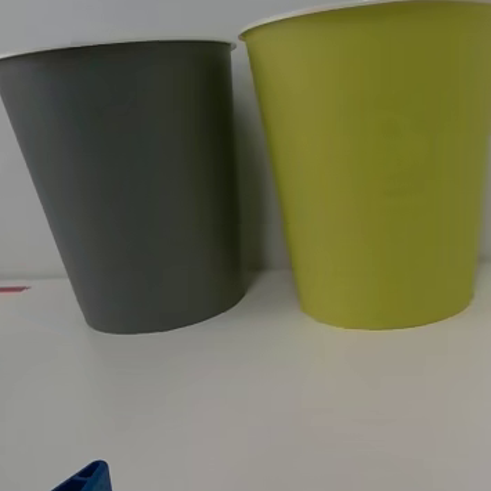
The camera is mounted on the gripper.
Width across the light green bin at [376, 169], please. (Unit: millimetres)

165 millimetres

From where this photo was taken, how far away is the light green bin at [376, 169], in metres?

The camera is 0.381 metres from the light green bin at [376, 169].

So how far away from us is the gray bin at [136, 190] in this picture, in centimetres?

Somewhere near 42.5 centimetres.

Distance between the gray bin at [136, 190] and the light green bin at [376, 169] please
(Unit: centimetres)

About 18.9 centimetres, straight-line.

